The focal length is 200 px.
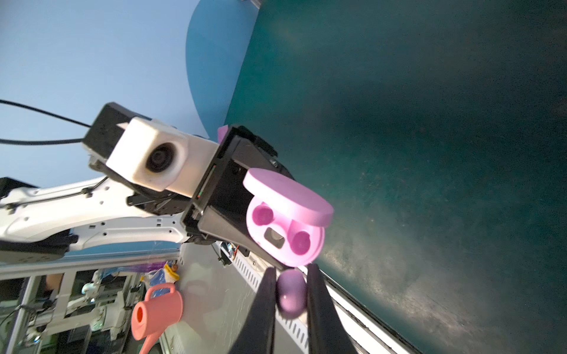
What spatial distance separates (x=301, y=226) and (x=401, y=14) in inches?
17.92

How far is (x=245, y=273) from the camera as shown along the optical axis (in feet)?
1.72

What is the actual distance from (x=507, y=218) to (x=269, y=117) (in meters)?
0.51

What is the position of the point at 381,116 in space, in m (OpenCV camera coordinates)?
(0.179, -0.077, 0.369)

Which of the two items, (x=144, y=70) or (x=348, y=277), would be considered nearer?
(x=348, y=277)

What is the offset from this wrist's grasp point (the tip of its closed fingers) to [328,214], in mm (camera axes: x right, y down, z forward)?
(24, -24, 13)

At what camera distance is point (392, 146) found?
1.134ft

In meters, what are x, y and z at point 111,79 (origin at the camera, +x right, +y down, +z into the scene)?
(-0.512, -0.224, 0.581)

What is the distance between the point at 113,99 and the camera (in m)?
0.60

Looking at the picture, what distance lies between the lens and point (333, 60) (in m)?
0.48

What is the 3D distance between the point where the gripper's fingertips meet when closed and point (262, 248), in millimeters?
42

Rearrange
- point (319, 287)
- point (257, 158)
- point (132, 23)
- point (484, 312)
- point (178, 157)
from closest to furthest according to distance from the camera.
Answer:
point (319, 287), point (178, 157), point (257, 158), point (484, 312), point (132, 23)

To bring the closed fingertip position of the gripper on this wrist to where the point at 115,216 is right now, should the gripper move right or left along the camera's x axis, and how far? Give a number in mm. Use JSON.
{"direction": "left", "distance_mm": 243}

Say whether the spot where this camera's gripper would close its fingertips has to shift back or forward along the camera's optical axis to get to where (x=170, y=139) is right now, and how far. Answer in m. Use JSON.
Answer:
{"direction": "forward", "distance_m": 0.019}

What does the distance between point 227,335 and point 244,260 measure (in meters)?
0.18

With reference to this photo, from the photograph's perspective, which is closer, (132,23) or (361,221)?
(361,221)

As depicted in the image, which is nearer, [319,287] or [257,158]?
[319,287]

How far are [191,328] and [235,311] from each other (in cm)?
24.3

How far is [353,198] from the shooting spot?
0.38 m

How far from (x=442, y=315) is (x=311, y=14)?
2.190 ft

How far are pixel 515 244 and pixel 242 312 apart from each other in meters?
0.54

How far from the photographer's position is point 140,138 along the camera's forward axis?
104mm

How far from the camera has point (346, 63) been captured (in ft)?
1.47

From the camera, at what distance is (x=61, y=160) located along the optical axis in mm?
552

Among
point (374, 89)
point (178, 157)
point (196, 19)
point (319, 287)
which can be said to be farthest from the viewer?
point (196, 19)

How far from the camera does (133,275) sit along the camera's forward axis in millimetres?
1083

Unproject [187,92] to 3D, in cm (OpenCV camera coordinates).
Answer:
(-35.5, -23.5, 72.2)
